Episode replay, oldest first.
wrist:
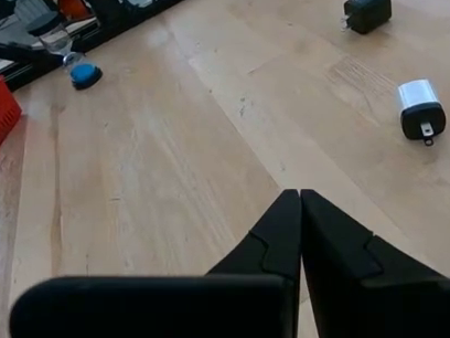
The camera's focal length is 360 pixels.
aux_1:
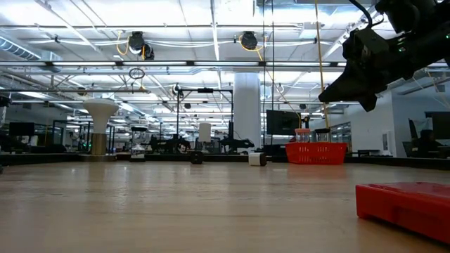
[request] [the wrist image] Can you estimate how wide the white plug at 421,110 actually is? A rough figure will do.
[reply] 1 inch
